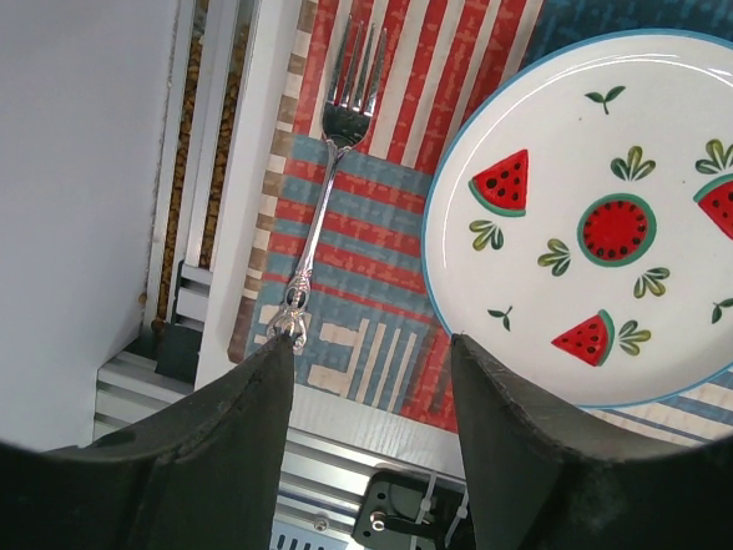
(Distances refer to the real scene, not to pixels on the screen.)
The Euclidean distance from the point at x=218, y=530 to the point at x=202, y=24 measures 323 millimetres.
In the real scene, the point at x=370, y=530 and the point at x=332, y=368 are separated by 148 millimetres, point to point.
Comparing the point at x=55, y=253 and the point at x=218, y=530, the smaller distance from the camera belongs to the point at x=218, y=530.
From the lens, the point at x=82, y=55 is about 243 millimetres away.
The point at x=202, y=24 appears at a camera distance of 316 millimetres.
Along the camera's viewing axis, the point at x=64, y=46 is 229 millimetres out.
